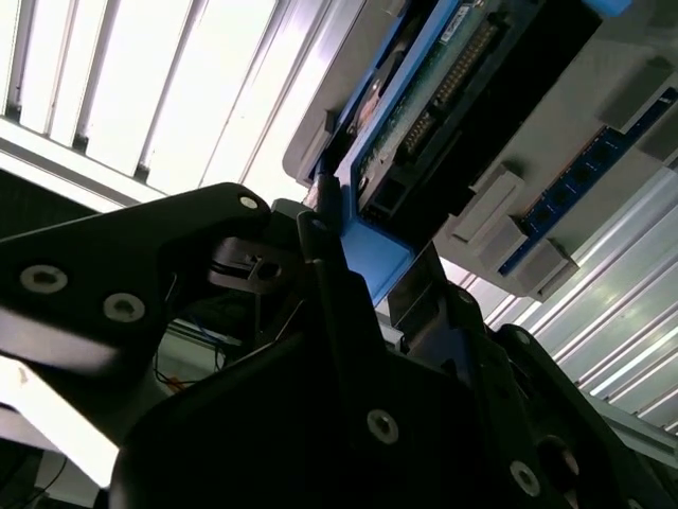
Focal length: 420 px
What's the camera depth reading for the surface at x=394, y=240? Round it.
Looks like 0.12 m.
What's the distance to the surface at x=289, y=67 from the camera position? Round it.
Somewhere near 0.24 m.
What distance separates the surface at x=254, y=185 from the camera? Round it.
Maybe 0.28 m.
